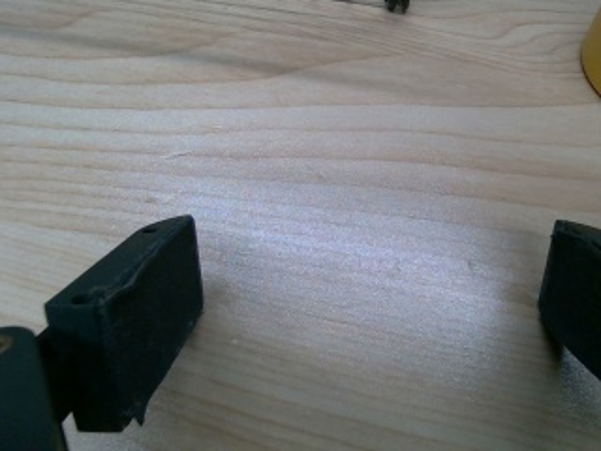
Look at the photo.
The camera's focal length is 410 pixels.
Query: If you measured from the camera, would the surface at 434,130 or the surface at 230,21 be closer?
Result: The surface at 434,130.
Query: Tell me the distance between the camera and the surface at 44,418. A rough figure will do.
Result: Approx. 49 mm.
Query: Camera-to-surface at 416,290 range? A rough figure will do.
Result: Approx. 99 mm.
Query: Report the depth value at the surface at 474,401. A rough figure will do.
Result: Approx. 87 mm.
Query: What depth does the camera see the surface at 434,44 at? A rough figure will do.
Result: Approx. 137 mm.
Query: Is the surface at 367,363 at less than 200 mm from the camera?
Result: Yep.
